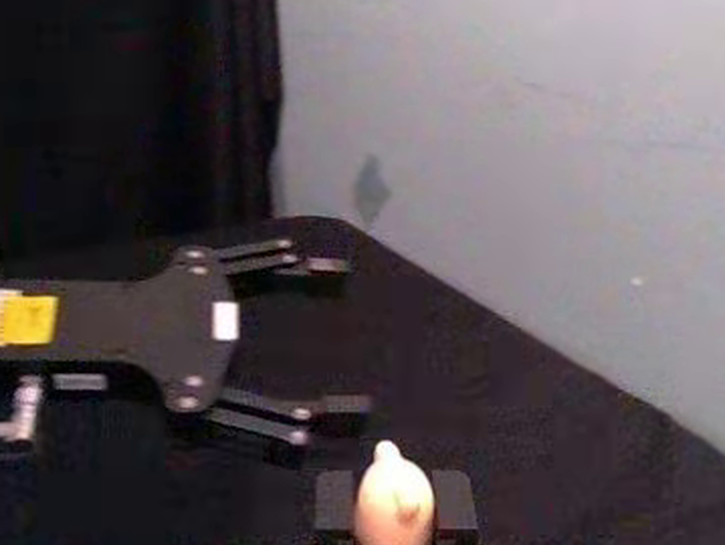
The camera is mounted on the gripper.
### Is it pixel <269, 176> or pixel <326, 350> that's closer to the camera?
Pixel <326, 350>

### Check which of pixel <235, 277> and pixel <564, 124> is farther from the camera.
Pixel <564, 124>

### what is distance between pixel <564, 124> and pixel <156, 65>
Approximately 54.6 cm

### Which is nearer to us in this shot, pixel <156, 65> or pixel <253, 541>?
Pixel <253, 541>

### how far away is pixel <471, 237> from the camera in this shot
Approximately 65.1 cm

